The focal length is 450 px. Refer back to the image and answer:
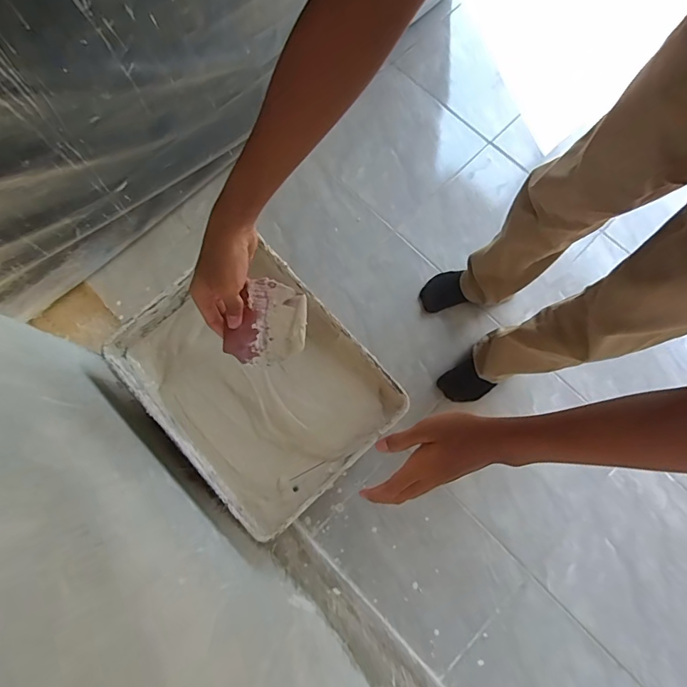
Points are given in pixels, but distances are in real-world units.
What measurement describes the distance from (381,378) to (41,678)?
1.544 feet

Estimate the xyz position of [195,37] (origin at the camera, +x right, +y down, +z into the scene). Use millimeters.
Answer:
(-254, -525, 742)

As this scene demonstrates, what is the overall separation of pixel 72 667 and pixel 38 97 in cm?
68.6

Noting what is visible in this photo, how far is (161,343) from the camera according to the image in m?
0.674

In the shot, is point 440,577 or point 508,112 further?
point 508,112

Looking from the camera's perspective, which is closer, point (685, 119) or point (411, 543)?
point (685, 119)

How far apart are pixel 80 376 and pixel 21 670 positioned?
428mm

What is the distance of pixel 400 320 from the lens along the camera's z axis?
115.0 cm

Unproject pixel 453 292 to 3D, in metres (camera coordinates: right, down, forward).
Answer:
(0.284, -0.134, 1.155)

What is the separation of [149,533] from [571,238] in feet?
2.722

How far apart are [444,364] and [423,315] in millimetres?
135

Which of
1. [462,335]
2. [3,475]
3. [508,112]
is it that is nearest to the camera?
[3,475]

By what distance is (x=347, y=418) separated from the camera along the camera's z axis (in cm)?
62.8

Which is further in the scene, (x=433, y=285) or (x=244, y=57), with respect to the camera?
(x=433, y=285)

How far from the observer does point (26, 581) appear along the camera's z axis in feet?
0.863

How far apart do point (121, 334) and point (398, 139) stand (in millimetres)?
954

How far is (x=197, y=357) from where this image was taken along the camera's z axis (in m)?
0.655

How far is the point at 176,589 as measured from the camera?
0.399 metres

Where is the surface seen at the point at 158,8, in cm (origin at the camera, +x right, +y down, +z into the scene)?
(-27.3, -49.6, 63.7)

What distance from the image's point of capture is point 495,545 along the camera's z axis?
3.445 ft

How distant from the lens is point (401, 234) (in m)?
1.207

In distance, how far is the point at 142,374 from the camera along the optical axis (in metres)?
0.667

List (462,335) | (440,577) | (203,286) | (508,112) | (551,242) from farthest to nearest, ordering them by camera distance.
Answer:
(508,112)
(462,335)
(440,577)
(551,242)
(203,286)
